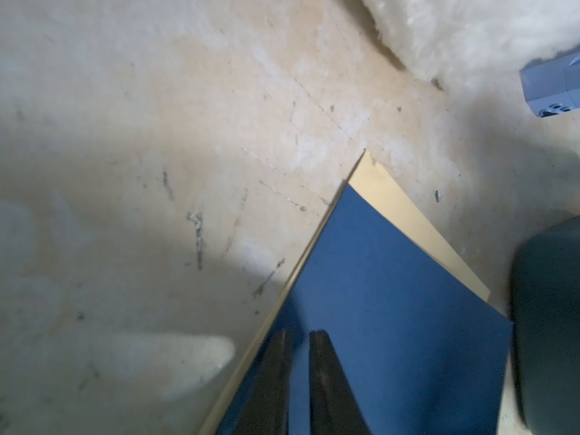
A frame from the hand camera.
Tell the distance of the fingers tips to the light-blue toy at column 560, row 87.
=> Distance from the fingertips to the light-blue toy at column 560, row 87: 26.5 cm.
